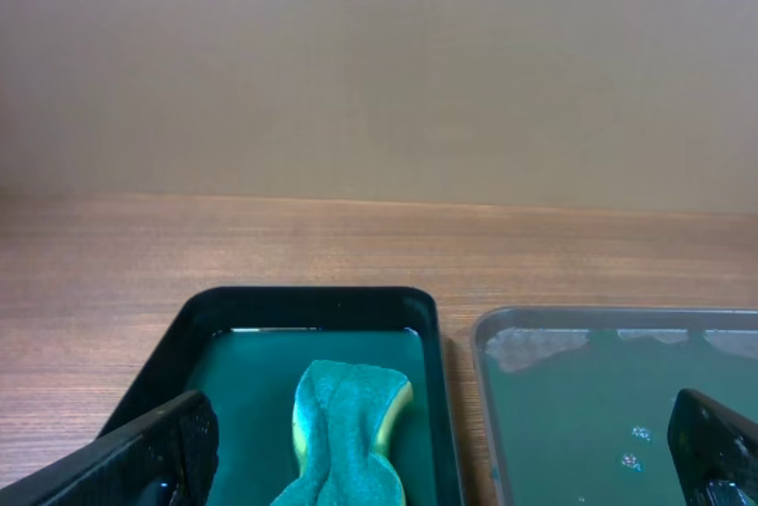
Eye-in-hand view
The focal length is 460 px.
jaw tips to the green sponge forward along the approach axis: 5.4 inches
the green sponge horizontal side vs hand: left
